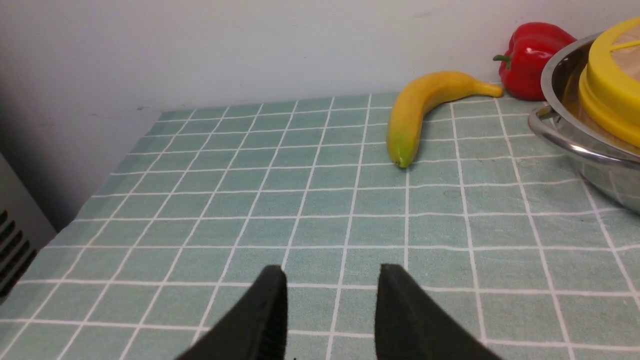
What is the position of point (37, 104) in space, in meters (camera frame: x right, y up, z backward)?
(-0.407, 0.117, -0.649)

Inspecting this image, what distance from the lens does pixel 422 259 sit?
1.078 ft

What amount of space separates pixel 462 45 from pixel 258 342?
0.51 metres

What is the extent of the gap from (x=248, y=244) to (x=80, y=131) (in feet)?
1.44

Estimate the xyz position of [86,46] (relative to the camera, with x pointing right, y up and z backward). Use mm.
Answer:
(-302, 178, -581)

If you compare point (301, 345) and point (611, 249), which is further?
point (611, 249)

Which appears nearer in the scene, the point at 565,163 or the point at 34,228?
the point at 565,163

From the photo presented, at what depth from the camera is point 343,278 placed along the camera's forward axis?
325mm

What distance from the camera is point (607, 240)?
318mm

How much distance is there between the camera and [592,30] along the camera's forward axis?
0.49 metres

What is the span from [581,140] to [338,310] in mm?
204

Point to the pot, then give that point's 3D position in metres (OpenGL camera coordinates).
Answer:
(600, 170), at (0.195, 0.011, -0.318)

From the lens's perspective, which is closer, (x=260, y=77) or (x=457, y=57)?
(x=457, y=57)

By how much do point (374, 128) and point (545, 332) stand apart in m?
0.28

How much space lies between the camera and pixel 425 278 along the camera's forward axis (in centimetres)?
31.4

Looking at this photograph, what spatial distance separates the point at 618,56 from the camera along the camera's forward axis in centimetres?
34.2

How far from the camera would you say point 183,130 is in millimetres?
564

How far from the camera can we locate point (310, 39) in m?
0.54
